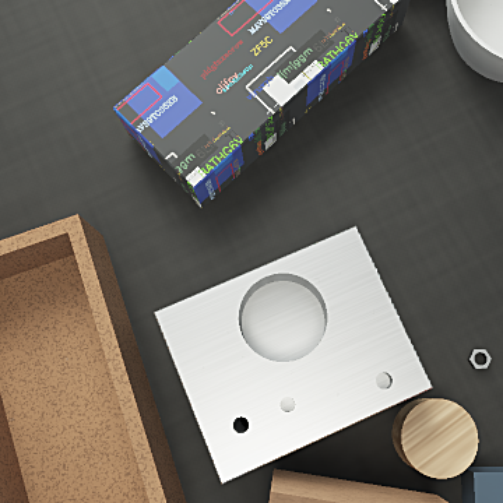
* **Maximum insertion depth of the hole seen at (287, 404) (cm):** 0.8
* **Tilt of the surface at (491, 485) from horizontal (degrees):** 0
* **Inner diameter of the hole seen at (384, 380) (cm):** 0.7
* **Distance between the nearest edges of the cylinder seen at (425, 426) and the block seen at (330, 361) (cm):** 0.6
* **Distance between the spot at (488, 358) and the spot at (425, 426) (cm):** 5.4
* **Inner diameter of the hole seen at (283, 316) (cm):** 4.0
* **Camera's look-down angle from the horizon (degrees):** 77
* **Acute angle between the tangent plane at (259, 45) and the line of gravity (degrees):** 90
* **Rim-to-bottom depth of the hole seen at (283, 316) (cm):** 2.1
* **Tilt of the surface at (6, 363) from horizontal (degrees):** 0
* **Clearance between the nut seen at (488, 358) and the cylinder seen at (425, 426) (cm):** 2.3
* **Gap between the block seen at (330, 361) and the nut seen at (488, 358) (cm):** 3.3
